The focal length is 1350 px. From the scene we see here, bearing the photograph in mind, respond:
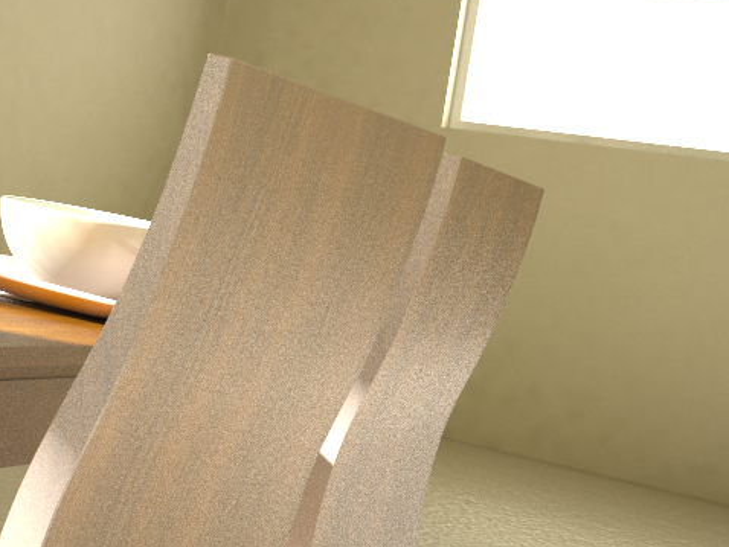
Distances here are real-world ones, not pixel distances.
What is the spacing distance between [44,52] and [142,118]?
0.90 meters

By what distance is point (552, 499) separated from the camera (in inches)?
223

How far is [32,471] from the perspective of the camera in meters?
0.82

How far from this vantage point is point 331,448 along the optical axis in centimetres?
133

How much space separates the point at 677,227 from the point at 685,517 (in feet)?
4.48

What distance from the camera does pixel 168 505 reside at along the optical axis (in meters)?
0.94

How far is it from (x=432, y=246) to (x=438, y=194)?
0.05m

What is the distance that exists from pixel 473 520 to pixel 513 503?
1.70 ft

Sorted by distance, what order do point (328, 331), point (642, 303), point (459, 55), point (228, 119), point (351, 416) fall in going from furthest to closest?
point (459, 55) → point (642, 303) → point (351, 416) → point (328, 331) → point (228, 119)

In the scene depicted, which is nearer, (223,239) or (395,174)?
(223,239)

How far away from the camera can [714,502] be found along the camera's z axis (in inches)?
249

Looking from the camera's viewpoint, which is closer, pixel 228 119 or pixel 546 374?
pixel 228 119

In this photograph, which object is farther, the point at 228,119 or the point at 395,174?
the point at 395,174

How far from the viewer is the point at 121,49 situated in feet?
21.5

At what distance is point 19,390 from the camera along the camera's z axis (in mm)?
1112

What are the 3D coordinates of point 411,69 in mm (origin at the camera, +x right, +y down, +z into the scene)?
(240, -1055, 6972)

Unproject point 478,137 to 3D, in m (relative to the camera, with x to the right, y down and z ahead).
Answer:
(0.57, -0.68, 6.82)

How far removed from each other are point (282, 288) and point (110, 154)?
586 cm

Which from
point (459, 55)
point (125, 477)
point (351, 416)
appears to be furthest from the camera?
point (459, 55)

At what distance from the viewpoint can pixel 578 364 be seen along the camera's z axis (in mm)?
6582

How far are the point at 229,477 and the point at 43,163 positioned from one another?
17.6 feet

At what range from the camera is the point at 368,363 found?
1321 mm

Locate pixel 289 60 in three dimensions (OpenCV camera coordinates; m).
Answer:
(-0.41, -1.15, 7.25)
